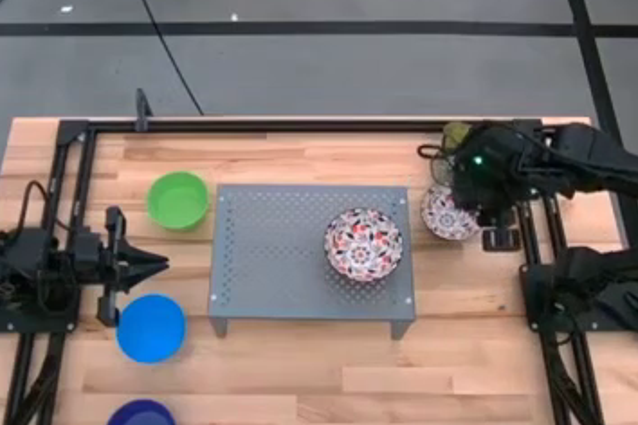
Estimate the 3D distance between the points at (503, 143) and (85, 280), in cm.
61.6
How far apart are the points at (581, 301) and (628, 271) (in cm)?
11.3
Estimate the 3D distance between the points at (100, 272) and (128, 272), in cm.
4.1
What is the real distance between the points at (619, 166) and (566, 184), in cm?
6.0
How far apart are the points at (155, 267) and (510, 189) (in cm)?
52.6
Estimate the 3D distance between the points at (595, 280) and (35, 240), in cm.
82.9
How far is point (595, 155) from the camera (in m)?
0.673
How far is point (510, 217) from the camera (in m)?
0.856
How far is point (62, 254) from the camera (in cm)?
86.2
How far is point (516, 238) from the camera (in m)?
0.837
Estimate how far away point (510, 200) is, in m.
0.808
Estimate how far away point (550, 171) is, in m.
0.690
